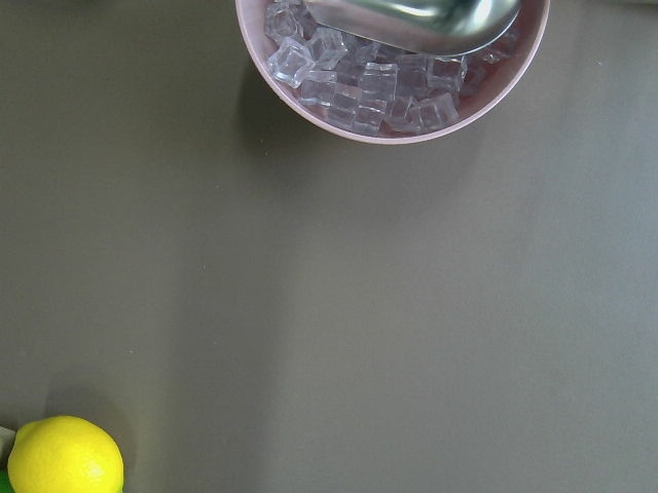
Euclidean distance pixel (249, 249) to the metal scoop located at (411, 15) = 21.5 cm
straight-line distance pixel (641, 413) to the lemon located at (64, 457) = 45.7 cm
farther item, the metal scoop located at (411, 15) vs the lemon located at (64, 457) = the lemon
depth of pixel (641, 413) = 39.5 cm
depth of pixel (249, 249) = 40.0 cm
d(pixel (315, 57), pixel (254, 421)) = 29.5 cm
